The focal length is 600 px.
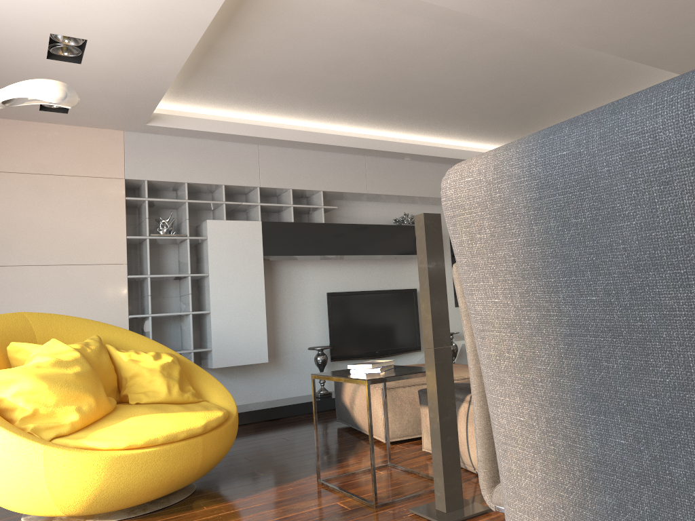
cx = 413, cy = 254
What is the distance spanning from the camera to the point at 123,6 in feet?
9.97

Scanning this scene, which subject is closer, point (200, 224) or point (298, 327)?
point (200, 224)

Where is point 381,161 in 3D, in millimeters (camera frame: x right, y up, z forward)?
(-337, 977, 6287)

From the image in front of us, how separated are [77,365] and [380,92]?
3127 millimetres

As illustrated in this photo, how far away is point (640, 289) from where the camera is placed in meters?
0.35

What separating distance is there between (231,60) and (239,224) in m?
1.64

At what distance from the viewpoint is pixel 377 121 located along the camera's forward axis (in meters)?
5.70

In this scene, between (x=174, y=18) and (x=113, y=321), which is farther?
(x=113, y=321)

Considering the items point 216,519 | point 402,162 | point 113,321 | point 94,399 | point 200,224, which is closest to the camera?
point 216,519

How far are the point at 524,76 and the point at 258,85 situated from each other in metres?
2.13

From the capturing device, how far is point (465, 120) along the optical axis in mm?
5882

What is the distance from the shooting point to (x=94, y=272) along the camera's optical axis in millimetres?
4656

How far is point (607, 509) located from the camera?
1.34ft

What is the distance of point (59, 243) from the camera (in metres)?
4.55

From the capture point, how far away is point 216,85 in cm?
458

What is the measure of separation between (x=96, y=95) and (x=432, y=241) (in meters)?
2.96

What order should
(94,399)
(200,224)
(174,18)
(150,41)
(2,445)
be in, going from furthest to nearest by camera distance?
1. (200,224)
2. (150,41)
3. (174,18)
4. (94,399)
5. (2,445)

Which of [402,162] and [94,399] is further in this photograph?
[402,162]

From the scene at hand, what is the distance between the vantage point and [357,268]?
21.0 ft

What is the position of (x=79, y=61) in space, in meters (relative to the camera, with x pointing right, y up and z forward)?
(-2.04, 1.18, 3.65)

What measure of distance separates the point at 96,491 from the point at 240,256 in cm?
301

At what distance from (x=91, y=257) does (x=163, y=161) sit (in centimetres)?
99

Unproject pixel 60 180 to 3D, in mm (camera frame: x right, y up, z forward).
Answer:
(-2718, 569, 4606)
